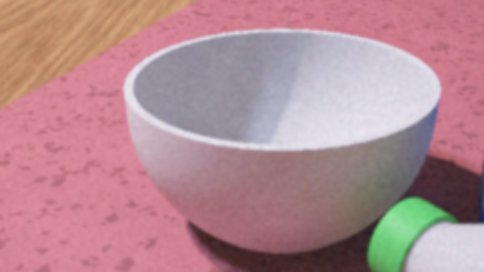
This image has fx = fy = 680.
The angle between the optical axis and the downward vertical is 63 degrees.
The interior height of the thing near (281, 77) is 5.8 cm.
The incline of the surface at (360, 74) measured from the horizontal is 82 degrees.
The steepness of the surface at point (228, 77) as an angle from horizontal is 78 degrees.
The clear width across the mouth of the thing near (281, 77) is 12.0 cm.
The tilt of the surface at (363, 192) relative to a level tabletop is 78 degrees.
